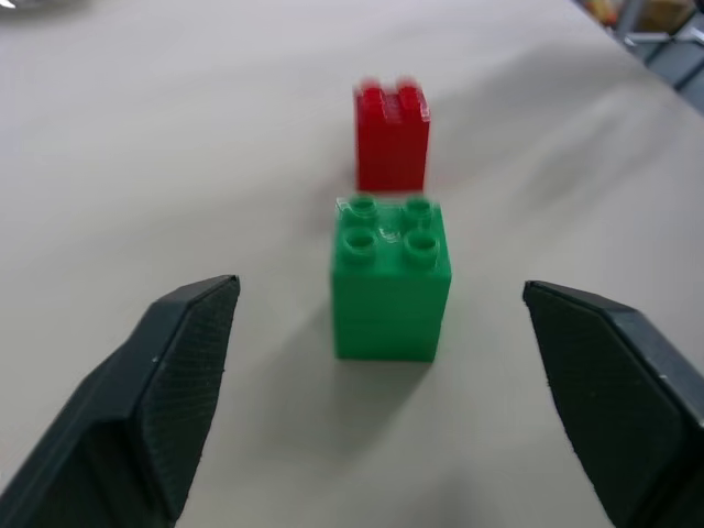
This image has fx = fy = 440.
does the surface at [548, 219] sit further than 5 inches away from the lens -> Yep.
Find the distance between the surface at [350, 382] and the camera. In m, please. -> Around 0.124 meters.
